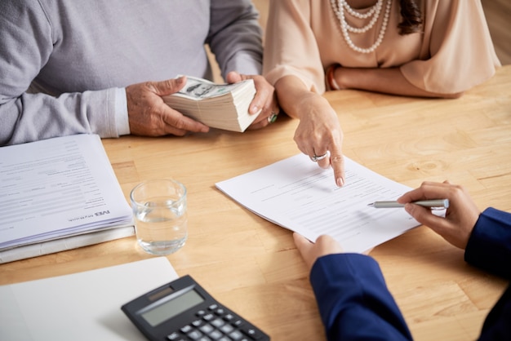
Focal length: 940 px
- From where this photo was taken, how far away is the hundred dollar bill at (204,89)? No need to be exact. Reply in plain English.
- The camera is separated from the hundred dollar bill at (204,89) by 175 cm.
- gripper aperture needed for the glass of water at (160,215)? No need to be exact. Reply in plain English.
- Width-wise, the glass of water at (160,215) comes in at 8 cm.
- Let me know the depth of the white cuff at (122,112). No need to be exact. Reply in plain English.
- From where the picture was taken, the white cuff at (122,112) is about 173 cm away.
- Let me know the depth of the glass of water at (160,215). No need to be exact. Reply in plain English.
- The z-distance from the camera to the glass of water at (160,215) is 144 cm.
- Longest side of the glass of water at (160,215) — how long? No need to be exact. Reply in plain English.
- At full length, the glass of water at (160,215) measures close to 12 cm.
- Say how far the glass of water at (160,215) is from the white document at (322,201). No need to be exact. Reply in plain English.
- The segment joining the glass of water at (160,215) and the white document at (322,201) has a length of 27 cm.
